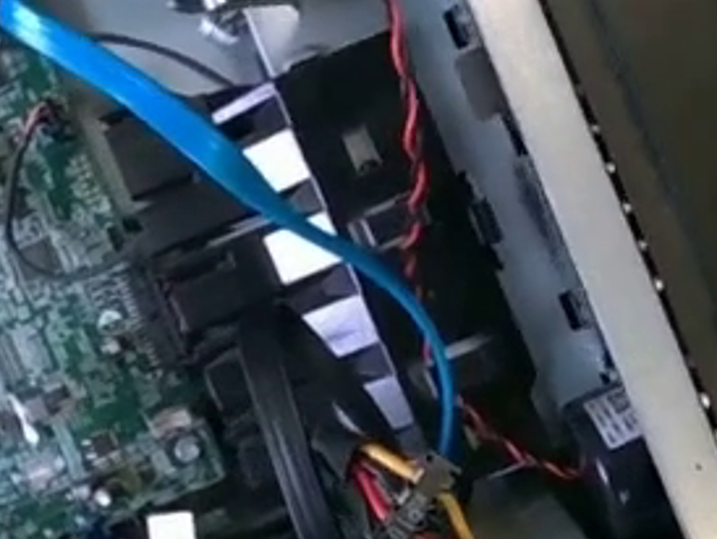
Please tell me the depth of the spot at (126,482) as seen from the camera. 320 mm.
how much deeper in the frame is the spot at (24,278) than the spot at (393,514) 165 mm.
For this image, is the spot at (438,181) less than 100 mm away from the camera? No.
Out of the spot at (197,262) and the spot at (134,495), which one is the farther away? The spot at (134,495).
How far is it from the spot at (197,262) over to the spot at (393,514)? 107 mm.
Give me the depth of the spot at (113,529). 312 mm.
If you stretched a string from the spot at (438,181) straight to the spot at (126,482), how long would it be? 153 mm.
